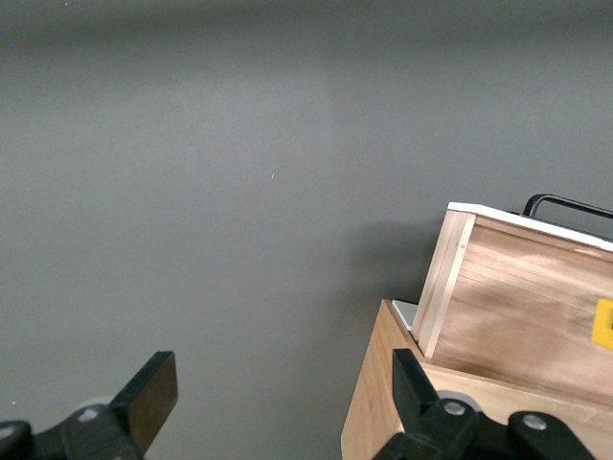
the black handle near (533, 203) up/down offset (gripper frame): up 74 mm
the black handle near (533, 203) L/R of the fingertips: right
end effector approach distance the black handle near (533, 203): 252 mm
